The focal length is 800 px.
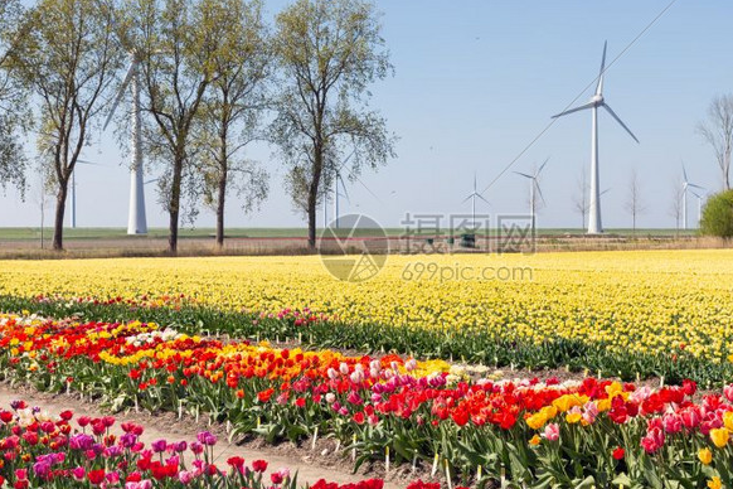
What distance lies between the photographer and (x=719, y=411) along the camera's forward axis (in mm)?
5571

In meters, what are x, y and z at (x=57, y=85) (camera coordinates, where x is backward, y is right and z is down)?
(-48.05, -17.94, -9.28)

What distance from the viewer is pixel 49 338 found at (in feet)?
38.7

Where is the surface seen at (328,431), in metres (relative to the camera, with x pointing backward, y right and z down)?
(-7.72, -0.36, 1.80)

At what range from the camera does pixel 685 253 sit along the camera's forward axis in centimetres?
4993

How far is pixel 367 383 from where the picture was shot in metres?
7.91

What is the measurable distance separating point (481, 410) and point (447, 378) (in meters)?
1.92

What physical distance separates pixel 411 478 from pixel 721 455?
2.56m

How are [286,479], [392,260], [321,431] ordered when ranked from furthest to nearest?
[392,260]
[321,431]
[286,479]

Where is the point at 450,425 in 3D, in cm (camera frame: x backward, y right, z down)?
(-674, 71, 154)

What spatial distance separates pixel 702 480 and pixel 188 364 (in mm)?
6002

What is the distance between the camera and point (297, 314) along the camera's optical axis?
14.9 m

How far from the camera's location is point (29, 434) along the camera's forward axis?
630cm

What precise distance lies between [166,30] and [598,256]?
100ft

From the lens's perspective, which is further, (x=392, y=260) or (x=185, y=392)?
(x=392, y=260)

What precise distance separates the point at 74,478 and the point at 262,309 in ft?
38.3

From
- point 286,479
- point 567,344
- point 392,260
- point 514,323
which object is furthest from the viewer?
point 392,260

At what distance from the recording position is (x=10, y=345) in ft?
39.3

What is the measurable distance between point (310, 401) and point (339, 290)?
12.5m

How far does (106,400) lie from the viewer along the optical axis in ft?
31.9

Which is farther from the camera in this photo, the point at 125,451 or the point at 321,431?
the point at 321,431

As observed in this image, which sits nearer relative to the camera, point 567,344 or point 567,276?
point 567,344

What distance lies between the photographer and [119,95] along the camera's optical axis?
49.9 m
